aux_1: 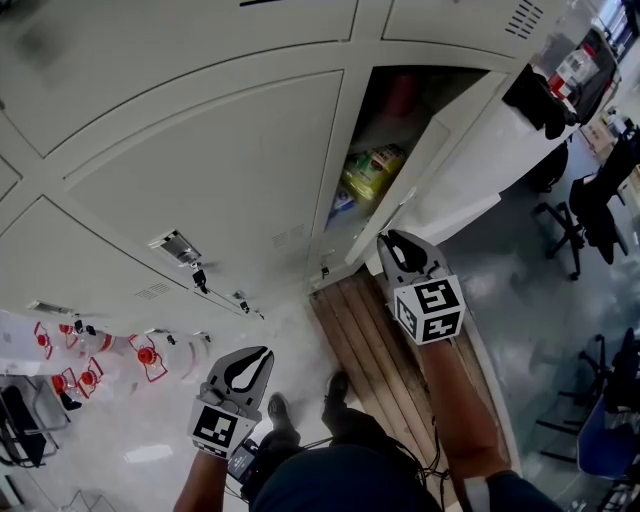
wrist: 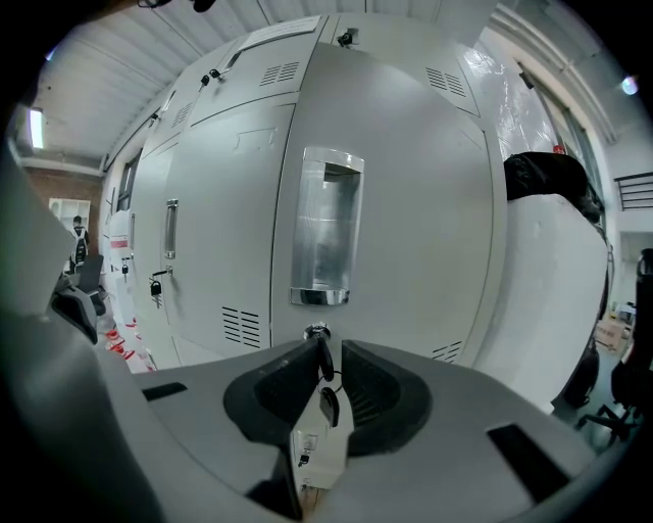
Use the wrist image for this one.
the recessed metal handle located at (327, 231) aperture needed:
7.7 cm
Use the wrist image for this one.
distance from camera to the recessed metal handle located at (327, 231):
18.1 cm
